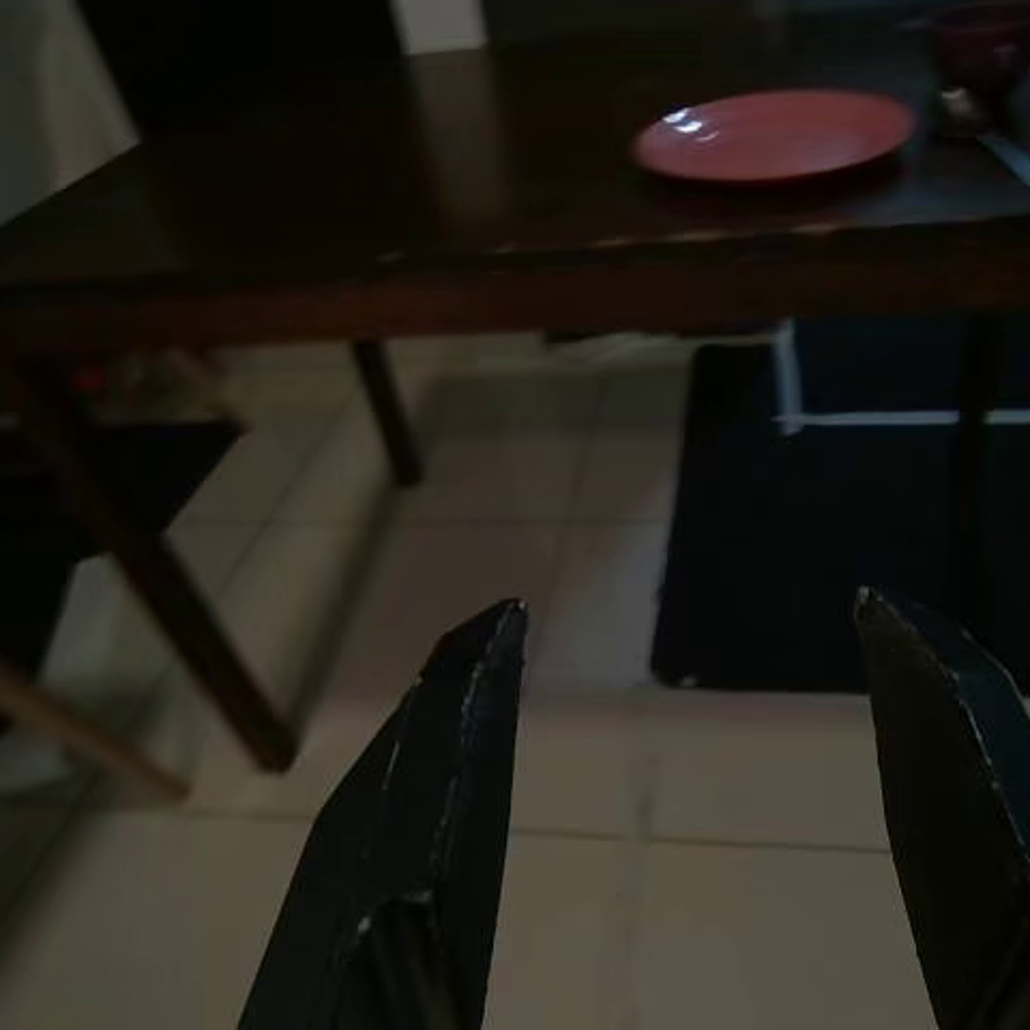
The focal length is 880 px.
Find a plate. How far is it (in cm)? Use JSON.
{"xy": [704, 151], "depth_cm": 63.3}
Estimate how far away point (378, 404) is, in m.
1.335
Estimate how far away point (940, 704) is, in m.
0.086
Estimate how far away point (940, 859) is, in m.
0.082
